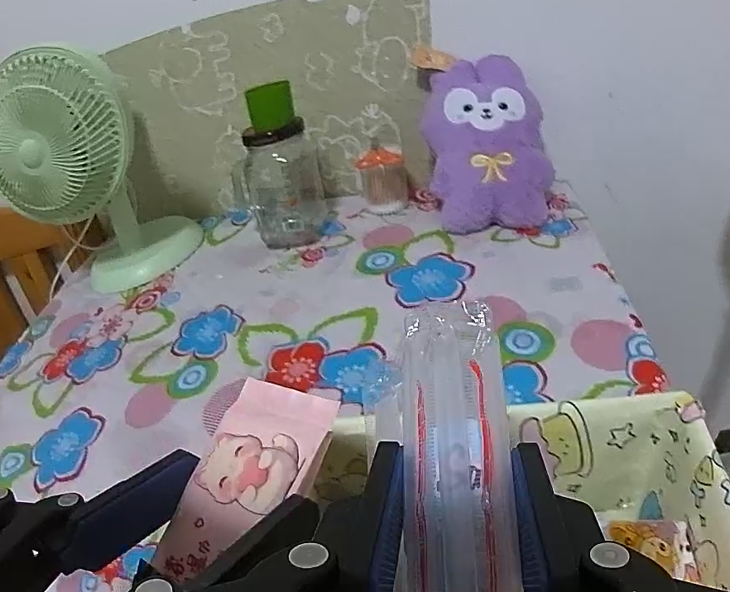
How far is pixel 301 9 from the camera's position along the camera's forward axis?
57.2 centimetres

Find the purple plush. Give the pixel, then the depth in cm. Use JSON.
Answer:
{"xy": [492, 136], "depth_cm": 51.8}

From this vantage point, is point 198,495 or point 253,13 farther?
point 253,13

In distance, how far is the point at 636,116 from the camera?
1.925ft

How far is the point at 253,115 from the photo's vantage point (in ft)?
1.73

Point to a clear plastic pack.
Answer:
[457,508]

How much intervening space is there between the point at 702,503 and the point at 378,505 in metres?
0.15

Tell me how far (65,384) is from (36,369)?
79 millimetres

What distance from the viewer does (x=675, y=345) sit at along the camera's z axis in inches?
30.89

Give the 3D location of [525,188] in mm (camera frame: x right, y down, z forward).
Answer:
(170, -117, 521)

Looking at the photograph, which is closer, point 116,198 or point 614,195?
point 116,198

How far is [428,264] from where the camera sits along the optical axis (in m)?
0.51

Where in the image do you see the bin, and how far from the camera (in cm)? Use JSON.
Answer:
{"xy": [668, 451], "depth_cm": 19.3}

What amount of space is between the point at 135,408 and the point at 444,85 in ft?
1.55

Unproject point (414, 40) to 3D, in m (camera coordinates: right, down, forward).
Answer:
(0.050, -0.320, 0.580)

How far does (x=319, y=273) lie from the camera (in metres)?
0.53

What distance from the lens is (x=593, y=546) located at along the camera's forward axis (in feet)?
0.24

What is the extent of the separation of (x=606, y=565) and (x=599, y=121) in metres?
0.66

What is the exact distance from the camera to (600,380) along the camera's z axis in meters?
0.34

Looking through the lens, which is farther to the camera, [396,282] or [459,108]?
[459,108]
